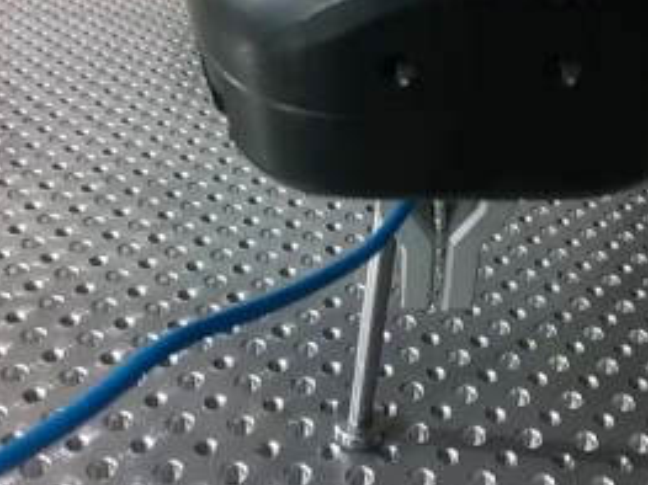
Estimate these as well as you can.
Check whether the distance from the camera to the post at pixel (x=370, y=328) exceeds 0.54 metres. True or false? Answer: false
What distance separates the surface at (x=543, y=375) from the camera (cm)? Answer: ~29 centimetres
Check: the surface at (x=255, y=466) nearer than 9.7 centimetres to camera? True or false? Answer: false
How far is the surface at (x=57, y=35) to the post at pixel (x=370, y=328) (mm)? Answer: ~424 millimetres
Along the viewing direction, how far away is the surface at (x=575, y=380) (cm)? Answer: ~28 centimetres
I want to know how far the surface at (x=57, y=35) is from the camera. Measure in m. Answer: ~0.56 metres
